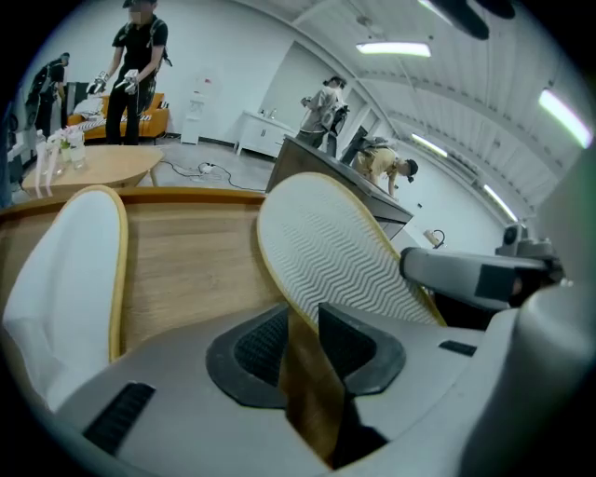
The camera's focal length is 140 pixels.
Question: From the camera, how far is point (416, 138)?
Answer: ~109.1 inches.

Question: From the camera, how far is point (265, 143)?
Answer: ~89.6 inches.

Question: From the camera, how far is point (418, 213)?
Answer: ~146.9 inches.

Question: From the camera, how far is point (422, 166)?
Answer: ~136.1 inches.

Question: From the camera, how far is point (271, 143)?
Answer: ~90.7 inches.

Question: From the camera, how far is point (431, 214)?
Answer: ~133.8 inches.

